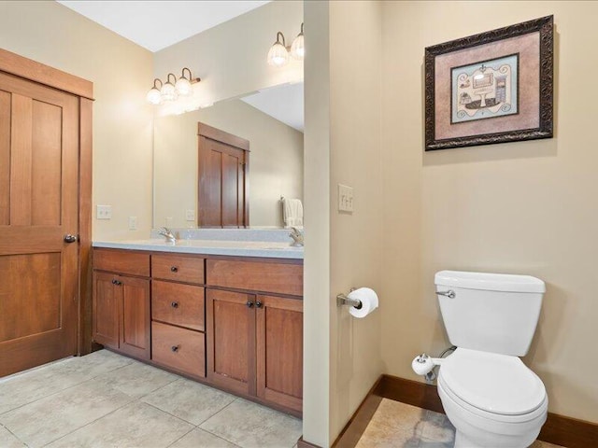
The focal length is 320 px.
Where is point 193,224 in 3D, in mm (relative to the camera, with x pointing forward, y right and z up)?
(2551, -843, -4)

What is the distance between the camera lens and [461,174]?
1.58 m

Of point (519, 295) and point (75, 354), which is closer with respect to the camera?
point (519, 295)

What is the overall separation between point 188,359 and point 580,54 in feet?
7.90

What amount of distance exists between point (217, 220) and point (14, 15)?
175cm

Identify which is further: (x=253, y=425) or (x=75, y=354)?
(x=75, y=354)

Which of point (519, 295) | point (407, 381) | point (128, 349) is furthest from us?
point (128, 349)

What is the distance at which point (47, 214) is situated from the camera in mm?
2113

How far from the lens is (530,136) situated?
142 centimetres

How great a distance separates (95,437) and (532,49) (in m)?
2.60

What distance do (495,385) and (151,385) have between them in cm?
176

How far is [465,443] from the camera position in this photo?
1.17 m

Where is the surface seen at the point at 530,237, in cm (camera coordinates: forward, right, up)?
(144, 105, -6)

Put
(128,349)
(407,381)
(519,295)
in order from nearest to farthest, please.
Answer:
(519,295)
(407,381)
(128,349)

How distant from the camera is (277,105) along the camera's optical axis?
86.0 inches

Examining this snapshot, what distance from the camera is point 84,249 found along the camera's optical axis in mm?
2309

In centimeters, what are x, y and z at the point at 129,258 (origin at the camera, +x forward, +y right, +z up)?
(212, -113, -23)

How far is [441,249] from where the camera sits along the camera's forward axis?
1.63m

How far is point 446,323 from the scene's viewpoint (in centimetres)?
149

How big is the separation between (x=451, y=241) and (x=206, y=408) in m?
1.52

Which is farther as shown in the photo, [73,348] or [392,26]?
[73,348]

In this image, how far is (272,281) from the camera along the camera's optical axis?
150cm

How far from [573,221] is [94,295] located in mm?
2899
